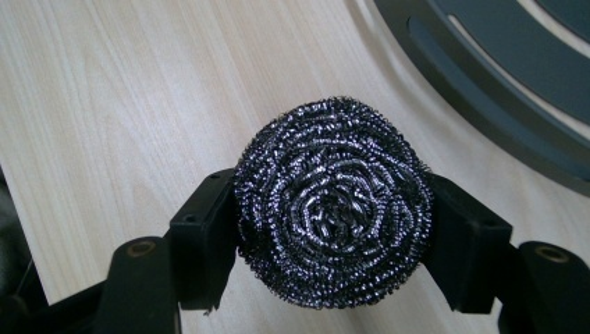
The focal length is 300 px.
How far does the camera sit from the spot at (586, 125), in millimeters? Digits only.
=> 159
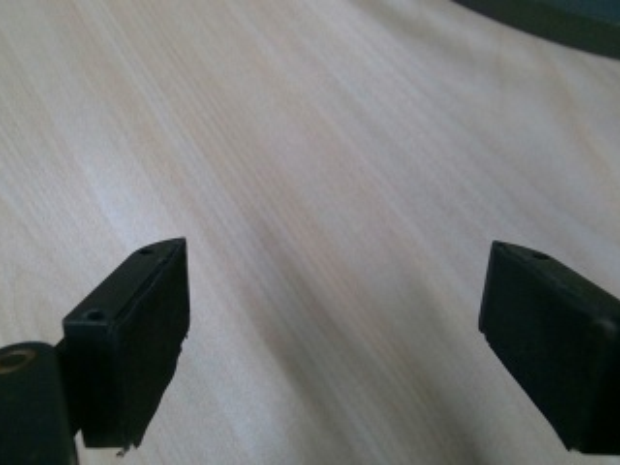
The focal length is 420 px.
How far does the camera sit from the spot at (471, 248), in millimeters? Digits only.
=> 133
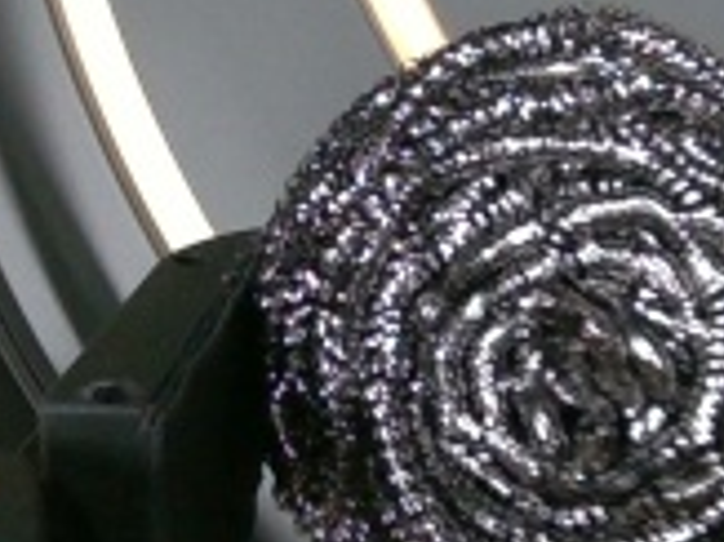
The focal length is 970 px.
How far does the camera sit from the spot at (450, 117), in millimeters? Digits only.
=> 76
